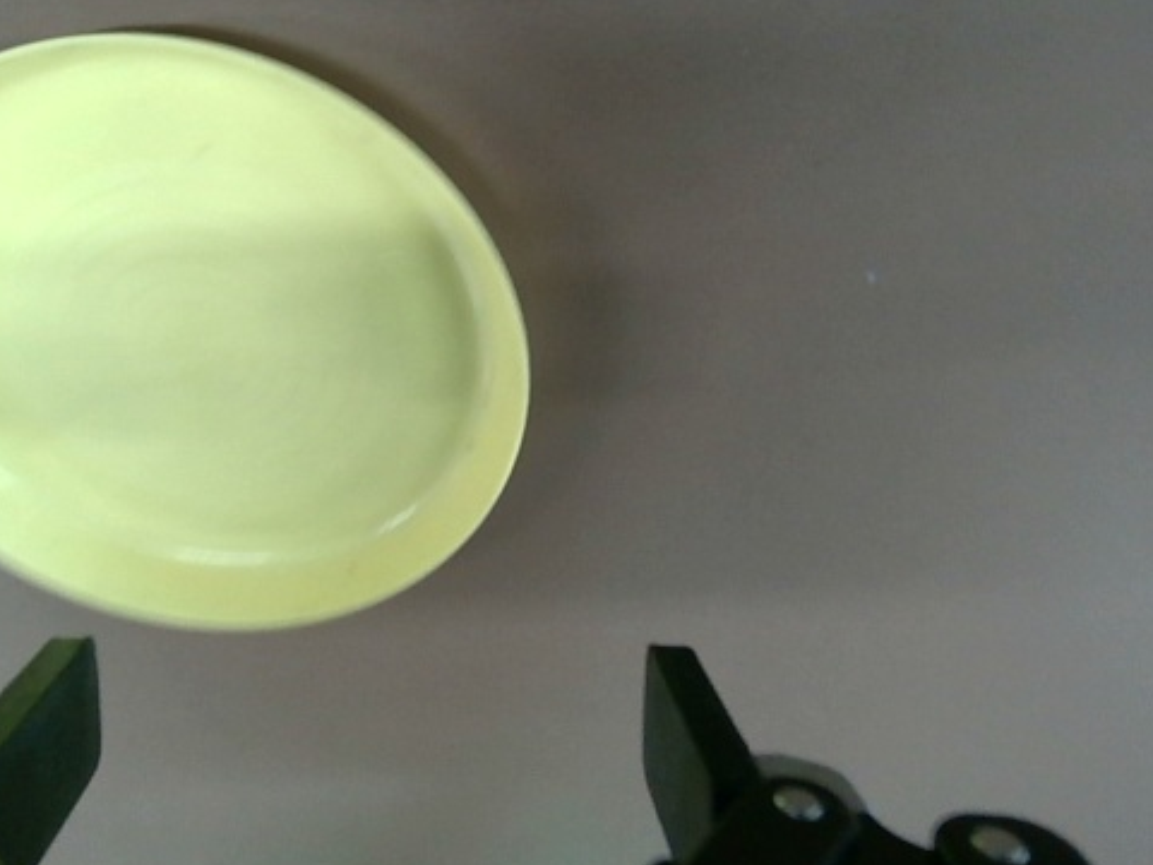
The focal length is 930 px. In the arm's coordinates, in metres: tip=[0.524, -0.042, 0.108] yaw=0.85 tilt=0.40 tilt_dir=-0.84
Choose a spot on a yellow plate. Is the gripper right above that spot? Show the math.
Yellow plate: pixel (171, 327)
Going straight down, the gripper lands at: (416, 349)
Error right in the picture ≈ -0.068 m
Error up in the picture ≈ 0.005 m
Picture right, in the arm's axes = (cos(yaw), sin(yaw)) = (cos(0.85), sin(0.85)) = (0.660, 0.751)
Picture up, in the arm's axes = (-sin(yaw), cos(yaw)) = (-0.751, 0.660)
Move = error right × picture right + error up × picture up = -0.068 × (0.660, 0.751) + 0.005 × (-0.751, 0.660) = (-0.049, -0.048) m
Goal = tip + move = (0.524, -0.042) + (-0.049, -0.048) = (0.475, -0.090) m
Distance to move = √((-0.049)² + (-0.048)²) = 0.069 m
Lined up (within 0.02 m)? 0.069 ≥ 0.02, so no
